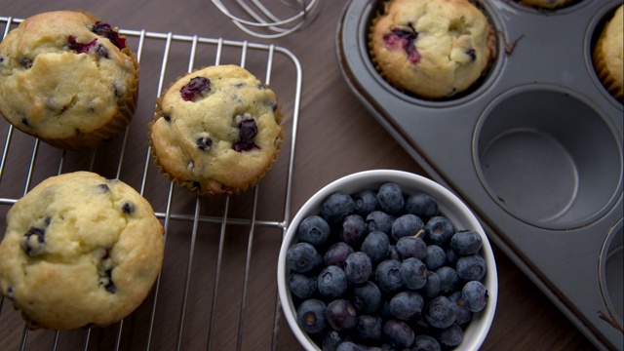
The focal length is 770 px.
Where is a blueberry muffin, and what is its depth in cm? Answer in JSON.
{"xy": [216, 131], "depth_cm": 33.1}
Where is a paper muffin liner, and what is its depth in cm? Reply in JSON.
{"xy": [210, 183], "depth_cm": 33.5}
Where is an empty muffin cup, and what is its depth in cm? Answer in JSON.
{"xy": [549, 157], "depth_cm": 39.3}
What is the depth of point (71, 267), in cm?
30.2
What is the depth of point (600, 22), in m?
0.377
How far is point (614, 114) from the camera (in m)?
0.362
